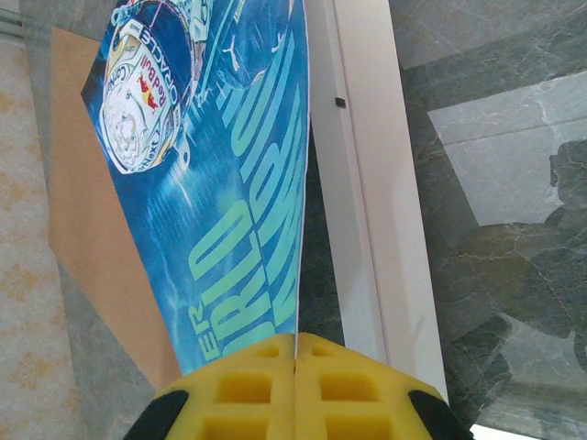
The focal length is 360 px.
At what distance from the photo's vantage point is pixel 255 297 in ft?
0.773

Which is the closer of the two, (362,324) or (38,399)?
(362,324)

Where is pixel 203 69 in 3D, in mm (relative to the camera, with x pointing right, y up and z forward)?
(-66, 104, 250)

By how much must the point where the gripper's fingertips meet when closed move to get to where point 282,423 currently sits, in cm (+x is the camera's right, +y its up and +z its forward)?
(-0.3, 0.3, -3.8)

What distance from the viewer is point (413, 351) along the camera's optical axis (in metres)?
0.162

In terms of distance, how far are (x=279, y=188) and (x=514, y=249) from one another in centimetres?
12.1

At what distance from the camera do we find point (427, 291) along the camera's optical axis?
0.158 meters

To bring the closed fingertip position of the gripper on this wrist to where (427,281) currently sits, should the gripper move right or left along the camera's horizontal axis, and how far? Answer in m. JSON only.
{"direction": "right", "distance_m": 0.057}

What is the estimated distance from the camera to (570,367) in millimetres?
138

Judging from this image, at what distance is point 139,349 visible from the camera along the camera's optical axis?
0.375 m

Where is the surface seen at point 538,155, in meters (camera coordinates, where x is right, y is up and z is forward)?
(0.094, 0.024, 0.138)

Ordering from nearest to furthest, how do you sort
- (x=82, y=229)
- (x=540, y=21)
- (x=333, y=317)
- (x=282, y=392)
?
1. (x=282, y=392)
2. (x=540, y=21)
3. (x=333, y=317)
4. (x=82, y=229)

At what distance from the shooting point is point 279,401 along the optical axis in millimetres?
61

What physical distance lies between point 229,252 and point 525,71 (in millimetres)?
195

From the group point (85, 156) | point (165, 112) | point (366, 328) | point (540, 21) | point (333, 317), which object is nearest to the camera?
point (540, 21)

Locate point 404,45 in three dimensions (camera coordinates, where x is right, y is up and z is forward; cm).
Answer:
(5.0, 8.1, 16.7)

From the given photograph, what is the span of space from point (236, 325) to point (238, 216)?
80 millimetres

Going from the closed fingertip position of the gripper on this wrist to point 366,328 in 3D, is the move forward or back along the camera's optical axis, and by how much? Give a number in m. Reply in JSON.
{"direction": "forward", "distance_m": 0.076}

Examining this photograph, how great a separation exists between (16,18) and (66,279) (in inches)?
16.22

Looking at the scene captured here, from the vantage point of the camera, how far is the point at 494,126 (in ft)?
0.481

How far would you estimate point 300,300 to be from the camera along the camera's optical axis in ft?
0.739

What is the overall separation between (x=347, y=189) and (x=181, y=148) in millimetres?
165

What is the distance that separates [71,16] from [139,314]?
342mm

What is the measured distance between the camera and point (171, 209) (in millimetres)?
300

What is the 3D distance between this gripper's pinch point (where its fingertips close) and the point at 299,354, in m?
0.016

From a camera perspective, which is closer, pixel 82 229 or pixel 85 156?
pixel 85 156
